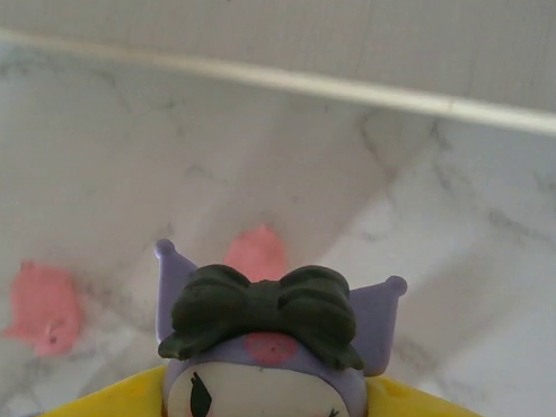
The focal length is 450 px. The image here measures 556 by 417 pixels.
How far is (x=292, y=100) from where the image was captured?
239 millimetres

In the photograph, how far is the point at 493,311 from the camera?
216 millimetres

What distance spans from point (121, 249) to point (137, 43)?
109 millimetres

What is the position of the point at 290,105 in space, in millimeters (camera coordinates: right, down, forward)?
(6, -55, 239)

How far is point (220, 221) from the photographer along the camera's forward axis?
9.22 inches

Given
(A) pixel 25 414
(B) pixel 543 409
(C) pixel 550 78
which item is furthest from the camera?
(A) pixel 25 414

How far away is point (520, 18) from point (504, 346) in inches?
5.70

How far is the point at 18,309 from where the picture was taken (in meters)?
0.213

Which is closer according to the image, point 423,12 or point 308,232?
point 423,12

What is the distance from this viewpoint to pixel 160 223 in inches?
9.33

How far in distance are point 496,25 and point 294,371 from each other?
0.156 meters

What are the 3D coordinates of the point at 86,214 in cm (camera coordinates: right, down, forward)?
(-10.6, 0.3, 24.2)

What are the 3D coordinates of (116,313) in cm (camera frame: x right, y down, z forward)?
(-8.7, 5.7, 23.3)

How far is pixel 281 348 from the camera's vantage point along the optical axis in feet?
0.234

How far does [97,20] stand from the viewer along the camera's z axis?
0.602ft

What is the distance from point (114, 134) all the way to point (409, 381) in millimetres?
203

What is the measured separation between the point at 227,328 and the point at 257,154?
0.170m

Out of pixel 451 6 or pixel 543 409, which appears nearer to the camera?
pixel 451 6

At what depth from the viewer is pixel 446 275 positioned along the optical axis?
0.220 meters

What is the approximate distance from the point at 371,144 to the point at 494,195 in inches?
2.56

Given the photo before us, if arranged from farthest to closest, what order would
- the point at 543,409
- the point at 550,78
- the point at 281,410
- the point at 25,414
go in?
the point at 25,414, the point at 543,409, the point at 550,78, the point at 281,410

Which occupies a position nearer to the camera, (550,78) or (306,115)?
(550,78)

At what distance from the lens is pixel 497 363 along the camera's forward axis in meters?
0.213
